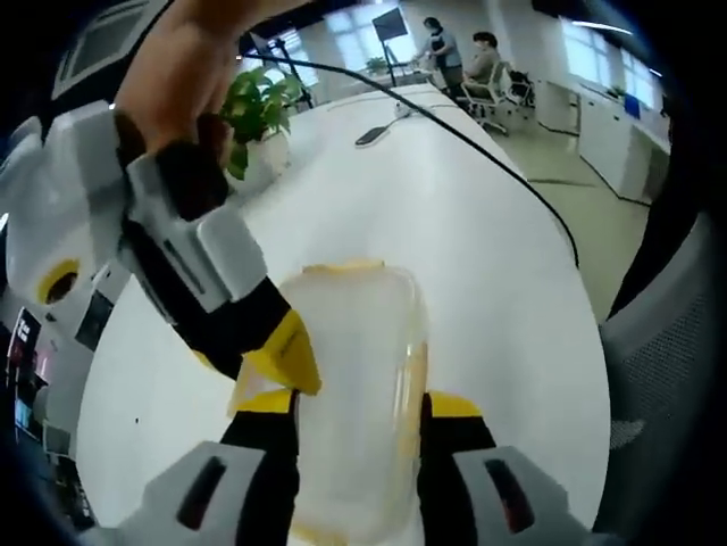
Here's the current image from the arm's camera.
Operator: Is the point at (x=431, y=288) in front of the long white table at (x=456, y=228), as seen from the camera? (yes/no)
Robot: Yes
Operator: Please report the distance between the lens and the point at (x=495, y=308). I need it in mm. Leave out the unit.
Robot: 191
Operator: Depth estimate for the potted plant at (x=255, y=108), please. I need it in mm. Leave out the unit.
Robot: 366
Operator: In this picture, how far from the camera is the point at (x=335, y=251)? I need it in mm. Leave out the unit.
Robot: 297
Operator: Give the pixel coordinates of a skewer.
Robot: Not visible
